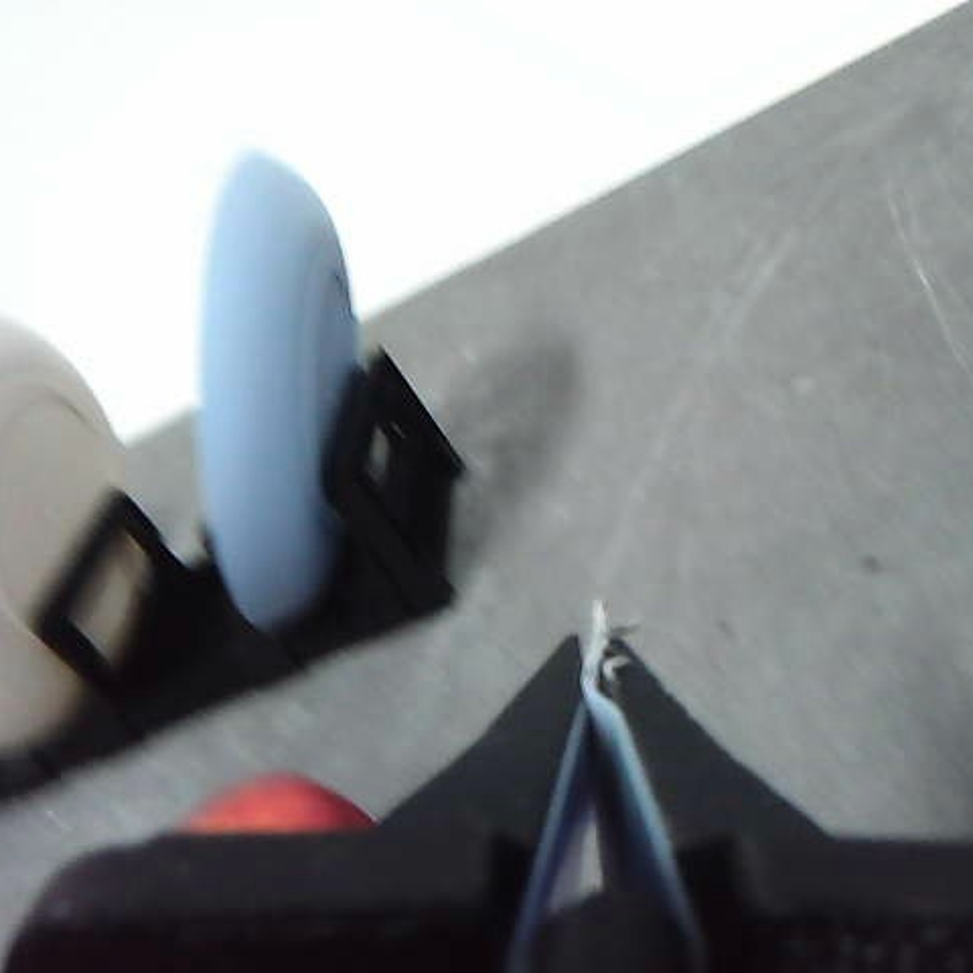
What's the left-right and up-down distance between where the gripper is pointing and the apple at (278, 809)? (in cm) Return JSON. Positive means right and up.
=> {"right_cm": -8.6, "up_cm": -10.1}
Is the apple at (278, 809) still farther away than 5 centimetres along the line the tool tip is pointing? Return JSON.
=> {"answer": true}
